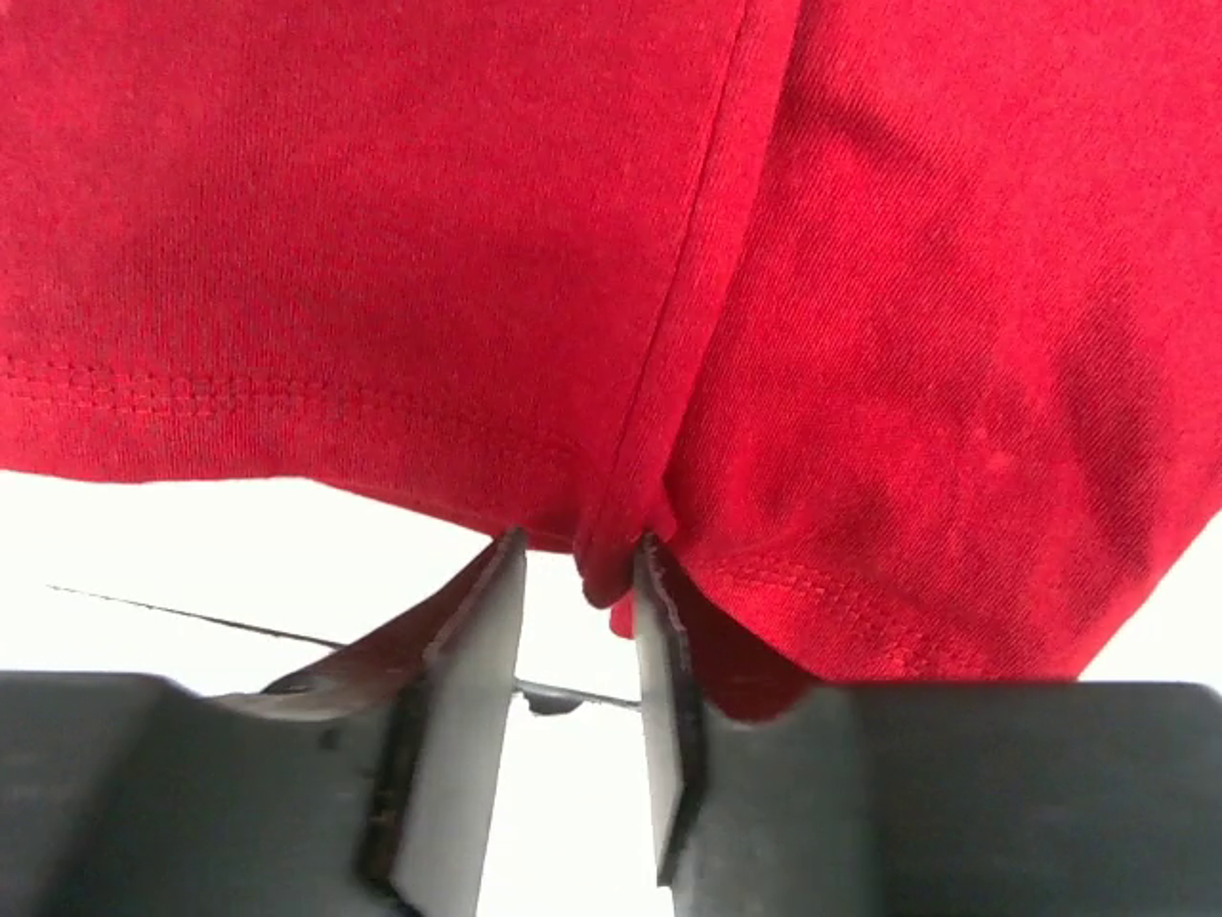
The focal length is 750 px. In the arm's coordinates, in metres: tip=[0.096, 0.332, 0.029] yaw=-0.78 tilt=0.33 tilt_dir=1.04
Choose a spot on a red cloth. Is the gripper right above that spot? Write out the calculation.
Red cloth: at (829, 295)
Spot straight below the gripper: (579, 553)
Gap right in the picture: about 0.041 m
Gap up in the picture: about 0.054 m
Picture right, in the arm's axes = (cos(yaw), sin(yaw)) = (cos(-0.78), sin(-0.78)) = (0.711, -0.703)
Picture up, in the arm's axes = (-sin(yaw), cos(yaw)) = (0.703, 0.711)
Move = gap right * picture right + gap up * picture up = 0.041 * (0.711, -0.703) + 0.054 * (0.703, 0.711) = (0.067, 0.010) m
Target = tip + move = (0.096, 0.332) + (0.067, 0.010) = (0.163, 0.342) m
Distance to move = sqrt(0.067^2 + 0.010^2) = 0.068 m
Lined up (within 0.02 m)? 0.068 >= 0.02, so no
